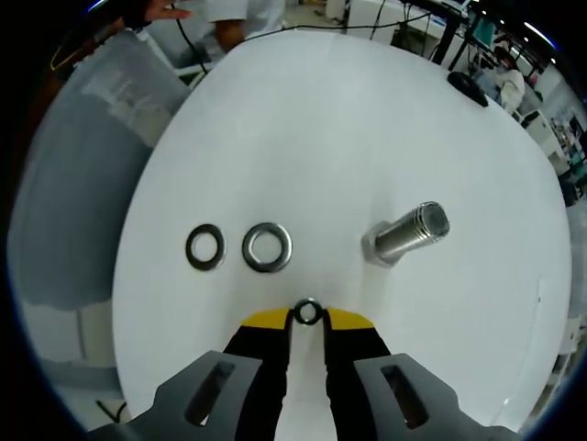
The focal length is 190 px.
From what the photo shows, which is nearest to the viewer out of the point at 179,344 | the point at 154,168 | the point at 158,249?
the point at 179,344

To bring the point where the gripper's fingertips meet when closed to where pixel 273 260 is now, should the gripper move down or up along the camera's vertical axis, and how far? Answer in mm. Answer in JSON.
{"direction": "up", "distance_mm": 37}

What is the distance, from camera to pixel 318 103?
17.3 cm

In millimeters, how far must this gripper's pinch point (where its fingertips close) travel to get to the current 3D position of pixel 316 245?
48

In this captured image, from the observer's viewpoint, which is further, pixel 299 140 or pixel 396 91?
pixel 396 91

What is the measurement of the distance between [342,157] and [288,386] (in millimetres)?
185

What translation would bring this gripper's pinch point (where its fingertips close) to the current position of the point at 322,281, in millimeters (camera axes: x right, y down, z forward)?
(11, -23, 2)

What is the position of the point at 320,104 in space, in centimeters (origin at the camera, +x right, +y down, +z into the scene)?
(2.1, -12.3, 17.2)

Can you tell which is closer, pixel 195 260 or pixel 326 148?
pixel 195 260

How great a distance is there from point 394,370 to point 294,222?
111 millimetres

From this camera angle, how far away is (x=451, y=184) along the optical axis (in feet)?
0.484

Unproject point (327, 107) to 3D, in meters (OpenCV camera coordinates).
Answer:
(0.029, -0.119, 0.171)

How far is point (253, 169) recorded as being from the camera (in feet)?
0.495

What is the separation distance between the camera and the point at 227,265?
0.130m

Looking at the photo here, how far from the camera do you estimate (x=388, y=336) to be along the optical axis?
0.375 ft

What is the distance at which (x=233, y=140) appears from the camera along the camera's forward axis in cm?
16.1

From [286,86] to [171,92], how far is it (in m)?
0.166

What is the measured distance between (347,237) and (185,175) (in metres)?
0.148

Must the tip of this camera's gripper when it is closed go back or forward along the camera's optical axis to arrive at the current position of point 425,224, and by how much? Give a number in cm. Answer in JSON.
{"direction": "back", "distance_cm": 5.5}

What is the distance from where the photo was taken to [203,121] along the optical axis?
17.1 centimetres

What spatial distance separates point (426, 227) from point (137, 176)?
0.276 m

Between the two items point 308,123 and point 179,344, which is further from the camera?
point 308,123

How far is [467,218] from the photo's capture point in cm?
13.8

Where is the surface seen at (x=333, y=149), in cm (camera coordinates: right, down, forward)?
(2.9, -6.3, 15.6)

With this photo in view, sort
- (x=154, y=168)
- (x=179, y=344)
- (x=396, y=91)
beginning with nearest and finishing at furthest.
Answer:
(x=179, y=344) → (x=154, y=168) → (x=396, y=91)

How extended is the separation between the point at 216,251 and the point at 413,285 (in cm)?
14.8

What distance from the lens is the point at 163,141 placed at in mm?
167
